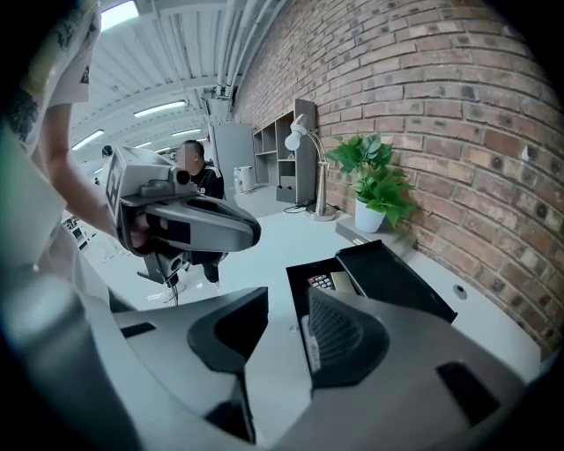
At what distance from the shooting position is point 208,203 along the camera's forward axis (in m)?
0.142

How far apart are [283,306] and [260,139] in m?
1.423

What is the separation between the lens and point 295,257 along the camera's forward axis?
0.387m

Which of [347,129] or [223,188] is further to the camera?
[223,188]

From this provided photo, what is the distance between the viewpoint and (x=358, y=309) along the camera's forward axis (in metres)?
0.060

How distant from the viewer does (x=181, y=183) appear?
0.420 ft

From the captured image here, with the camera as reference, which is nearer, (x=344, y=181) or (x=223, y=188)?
(x=344, y=181)

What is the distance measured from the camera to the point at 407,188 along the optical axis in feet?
1.008

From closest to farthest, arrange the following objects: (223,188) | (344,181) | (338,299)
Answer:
1. (338,299)
2. (344,181)
3. (223,188)

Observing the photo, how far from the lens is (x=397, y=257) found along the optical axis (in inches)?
9.74

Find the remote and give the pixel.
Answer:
(314, 353)

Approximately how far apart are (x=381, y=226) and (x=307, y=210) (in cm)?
32.4

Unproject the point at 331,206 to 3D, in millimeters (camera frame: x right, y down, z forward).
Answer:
(232, -92, 654)

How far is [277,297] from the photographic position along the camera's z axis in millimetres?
275

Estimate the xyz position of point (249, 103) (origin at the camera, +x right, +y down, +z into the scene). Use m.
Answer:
(-0.530, -1.777, 1.520)

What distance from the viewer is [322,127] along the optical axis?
604mm

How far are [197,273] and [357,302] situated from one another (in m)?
1.607

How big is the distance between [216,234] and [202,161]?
3.799 feet
